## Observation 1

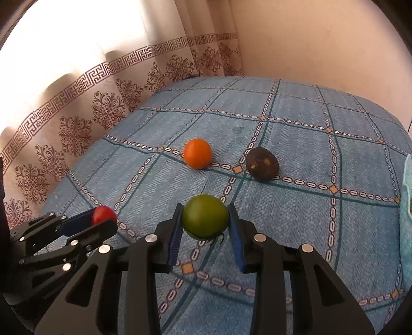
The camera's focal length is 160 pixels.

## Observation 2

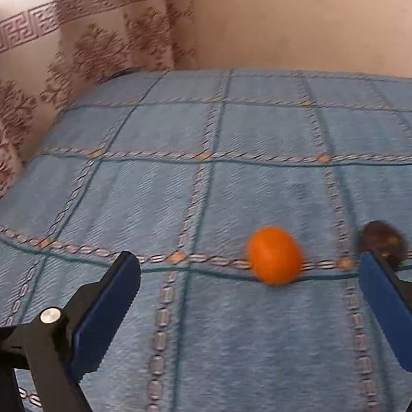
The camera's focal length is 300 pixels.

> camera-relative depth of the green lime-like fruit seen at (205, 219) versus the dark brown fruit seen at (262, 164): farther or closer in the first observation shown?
Closer
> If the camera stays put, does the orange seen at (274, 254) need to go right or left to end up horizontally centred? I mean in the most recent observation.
Left
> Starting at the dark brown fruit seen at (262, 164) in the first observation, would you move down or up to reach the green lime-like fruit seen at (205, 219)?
Down
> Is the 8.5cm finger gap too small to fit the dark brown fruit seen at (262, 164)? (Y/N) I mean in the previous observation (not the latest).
N
